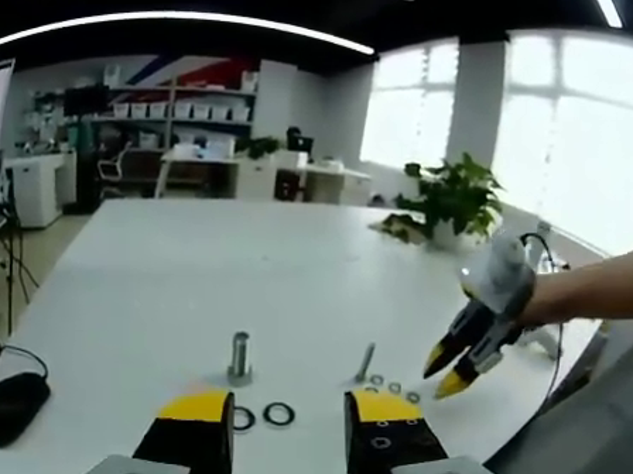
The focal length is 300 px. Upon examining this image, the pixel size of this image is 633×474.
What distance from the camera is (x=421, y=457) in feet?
0.202

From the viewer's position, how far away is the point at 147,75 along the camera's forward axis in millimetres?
4186

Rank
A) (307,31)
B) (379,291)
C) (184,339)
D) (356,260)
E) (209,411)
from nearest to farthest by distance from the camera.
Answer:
(209,411)
(184,339)
(379,291)
(356,260)
(307,31)

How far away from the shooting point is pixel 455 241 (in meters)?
1.019

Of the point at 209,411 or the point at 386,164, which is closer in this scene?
the point at 209,411

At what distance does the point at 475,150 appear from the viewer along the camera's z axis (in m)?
2.616

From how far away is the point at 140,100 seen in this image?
4.173 metres

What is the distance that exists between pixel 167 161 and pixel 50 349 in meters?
2.873

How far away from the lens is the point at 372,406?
9.1 cm

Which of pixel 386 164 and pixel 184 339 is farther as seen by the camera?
pixel 386 164

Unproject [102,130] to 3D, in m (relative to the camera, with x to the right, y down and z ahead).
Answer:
(-3.623, -1.958, 3.962)

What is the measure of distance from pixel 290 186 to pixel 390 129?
1662 mm

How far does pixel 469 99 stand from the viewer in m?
2.620

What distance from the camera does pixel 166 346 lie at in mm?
347

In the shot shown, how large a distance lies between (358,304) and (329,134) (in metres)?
5.342

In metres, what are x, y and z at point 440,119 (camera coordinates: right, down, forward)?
(1.456, -1.379, 3.082)

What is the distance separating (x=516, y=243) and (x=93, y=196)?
4247 mm

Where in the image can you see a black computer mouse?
(14, 406)
